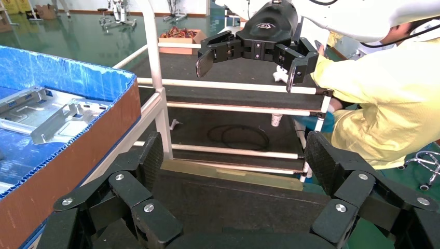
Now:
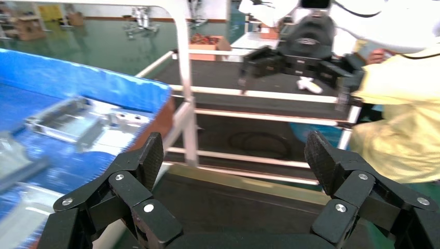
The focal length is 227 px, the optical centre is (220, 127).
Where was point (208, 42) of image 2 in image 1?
[185, 35]
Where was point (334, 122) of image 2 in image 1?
[308, 112]
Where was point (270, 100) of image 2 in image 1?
[246, 92]
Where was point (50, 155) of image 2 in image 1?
[4, 148]
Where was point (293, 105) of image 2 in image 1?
[268, 96]
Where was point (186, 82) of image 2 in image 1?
[155, 73]
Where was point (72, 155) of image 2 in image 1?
[29, 147]
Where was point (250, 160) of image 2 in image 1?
[229, 152]
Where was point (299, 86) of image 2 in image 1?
[275, 78]
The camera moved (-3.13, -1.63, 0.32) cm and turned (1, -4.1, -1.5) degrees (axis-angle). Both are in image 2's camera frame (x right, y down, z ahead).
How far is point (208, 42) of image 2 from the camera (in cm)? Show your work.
In image 1: (185, 35)
Lens distortion: small
With the camera's turn undone = (185, 35) rotated by (-1, 4.1, 1.5) degrees = (204, 40)
Parallax in x = 204 - 208 = -4 px, too small to triangulate
Estimated depth ≈ 175.6 cm
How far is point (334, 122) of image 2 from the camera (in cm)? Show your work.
In image 1: (308, 112)
Lens distortion: small
With the camera's turn undone = (308, 112) rotated by (-1, 4.1, 1.5) degrees = (327, 118)
Parallax in x = 327 - 334 = -7 px, too small to triangulate
Estimated depth ≈ 100.5 cm
